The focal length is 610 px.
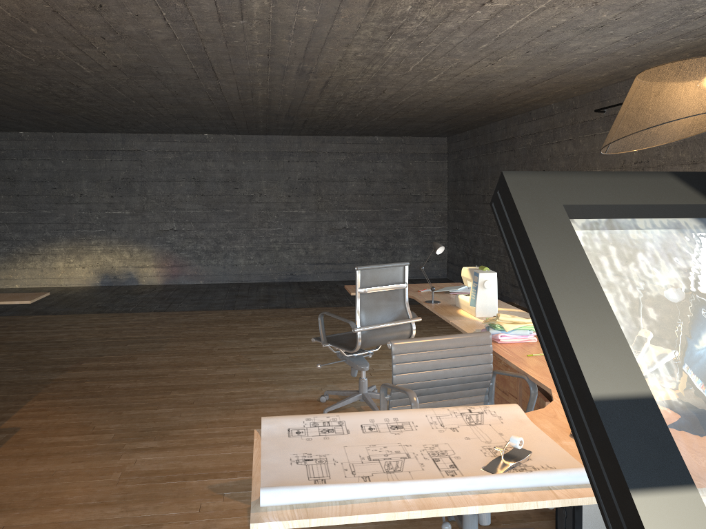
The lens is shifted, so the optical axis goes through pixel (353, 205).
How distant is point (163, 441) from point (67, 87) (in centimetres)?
386

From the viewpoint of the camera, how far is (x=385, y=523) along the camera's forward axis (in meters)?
2.70

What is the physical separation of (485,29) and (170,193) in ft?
25.5

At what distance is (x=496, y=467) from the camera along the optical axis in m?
1.60

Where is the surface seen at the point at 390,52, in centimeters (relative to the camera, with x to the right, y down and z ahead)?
(28, -113, 452)

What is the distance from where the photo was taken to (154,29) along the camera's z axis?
12.7ft

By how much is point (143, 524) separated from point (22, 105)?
5.87 meters

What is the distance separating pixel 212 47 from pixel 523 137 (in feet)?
15.6

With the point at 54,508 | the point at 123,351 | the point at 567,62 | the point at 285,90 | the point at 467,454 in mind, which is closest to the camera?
the point at 467,454

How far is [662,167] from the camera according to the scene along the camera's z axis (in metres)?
5.12

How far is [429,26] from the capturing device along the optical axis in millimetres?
3813

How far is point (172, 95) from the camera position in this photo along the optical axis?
6421 mm

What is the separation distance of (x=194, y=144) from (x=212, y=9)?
7.34 metres

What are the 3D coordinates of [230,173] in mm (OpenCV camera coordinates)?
(-2138, -563, 10632)

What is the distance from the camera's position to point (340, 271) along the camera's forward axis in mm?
10933

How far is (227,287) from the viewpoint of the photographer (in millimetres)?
10140

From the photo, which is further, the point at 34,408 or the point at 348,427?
the point at 34,408

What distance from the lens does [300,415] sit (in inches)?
76.4

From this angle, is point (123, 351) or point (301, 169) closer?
point (123, 351)

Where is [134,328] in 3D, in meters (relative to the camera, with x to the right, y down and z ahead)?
(-2.40, 1.35, 6.68)

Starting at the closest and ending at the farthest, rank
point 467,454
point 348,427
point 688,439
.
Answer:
point 467,454 < point 348,427 < point 688,439

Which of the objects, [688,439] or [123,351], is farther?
[688,439]

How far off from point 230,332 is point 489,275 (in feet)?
12.1
